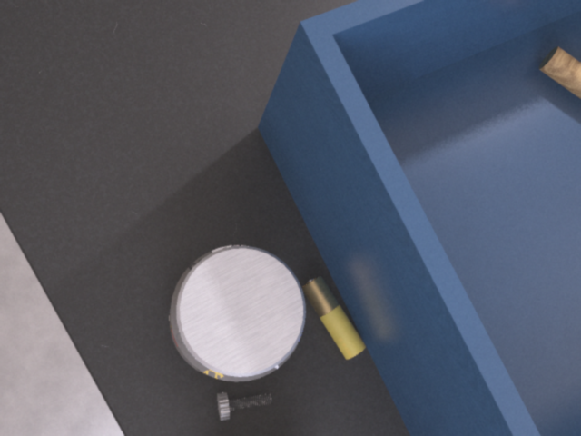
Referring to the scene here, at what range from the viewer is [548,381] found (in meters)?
0.520

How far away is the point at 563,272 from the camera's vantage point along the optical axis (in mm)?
544

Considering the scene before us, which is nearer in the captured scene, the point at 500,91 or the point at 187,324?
the point at 187,324

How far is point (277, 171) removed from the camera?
517mm

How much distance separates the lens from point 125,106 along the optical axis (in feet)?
1.654

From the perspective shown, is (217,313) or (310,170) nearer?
(217,313)

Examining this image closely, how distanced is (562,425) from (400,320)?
0.689 ft

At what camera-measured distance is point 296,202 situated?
510 millimetres

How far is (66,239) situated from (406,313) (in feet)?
0.841

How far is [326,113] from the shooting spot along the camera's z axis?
38.0 centimetres

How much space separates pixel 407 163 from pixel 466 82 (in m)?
0.099

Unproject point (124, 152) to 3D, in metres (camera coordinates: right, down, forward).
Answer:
(-0.130, -0.052, 0.496)

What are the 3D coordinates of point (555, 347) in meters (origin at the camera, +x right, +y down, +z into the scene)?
(0.221, 0.108, 0.527)

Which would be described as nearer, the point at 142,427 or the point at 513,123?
the point at 142,427

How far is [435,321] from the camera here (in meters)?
0.360

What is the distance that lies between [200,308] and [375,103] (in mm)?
255

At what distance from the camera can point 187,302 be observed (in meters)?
0.387

